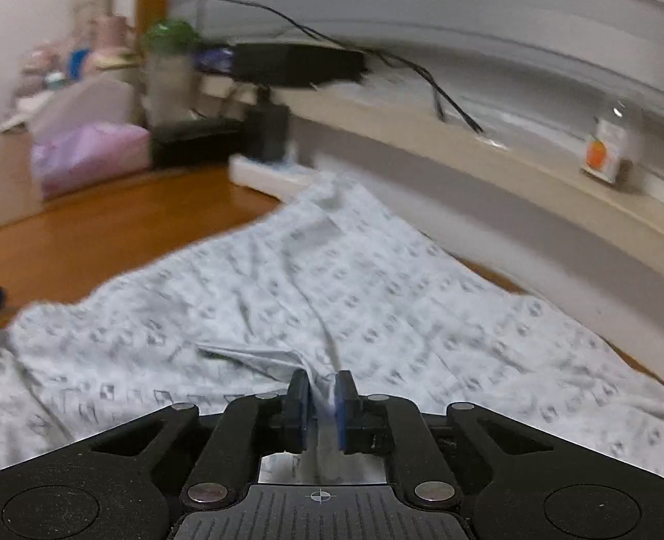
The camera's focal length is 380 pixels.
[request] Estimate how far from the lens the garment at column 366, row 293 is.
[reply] 28 centimeters
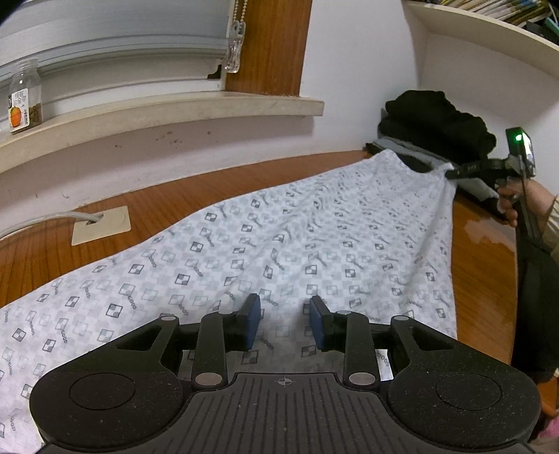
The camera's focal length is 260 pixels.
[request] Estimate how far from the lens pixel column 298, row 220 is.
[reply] 26 centimeters
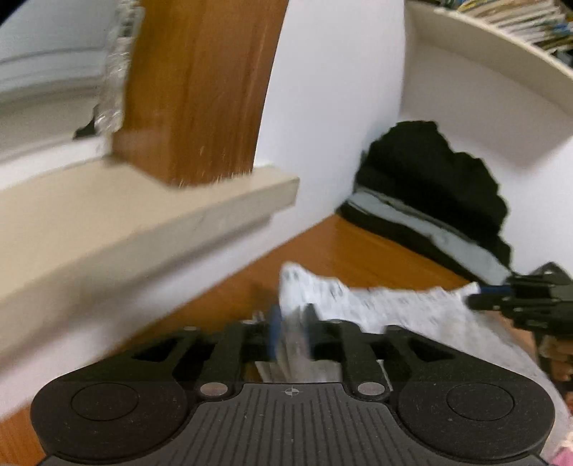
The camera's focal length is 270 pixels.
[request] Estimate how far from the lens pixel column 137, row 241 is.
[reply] 11 centimeters
